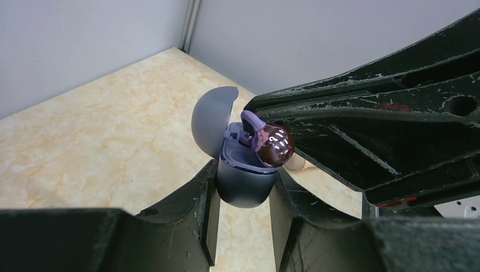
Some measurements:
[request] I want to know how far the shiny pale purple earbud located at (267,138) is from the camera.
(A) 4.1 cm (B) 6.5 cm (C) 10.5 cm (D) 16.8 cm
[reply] C
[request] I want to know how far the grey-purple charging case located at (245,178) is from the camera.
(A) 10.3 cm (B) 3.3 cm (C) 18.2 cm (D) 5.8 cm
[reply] A
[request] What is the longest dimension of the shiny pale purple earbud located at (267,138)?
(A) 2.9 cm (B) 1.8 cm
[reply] A
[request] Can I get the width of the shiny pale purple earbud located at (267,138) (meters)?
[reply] 0.015 m
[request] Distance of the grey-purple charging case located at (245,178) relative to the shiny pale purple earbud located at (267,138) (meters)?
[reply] 0.019 m
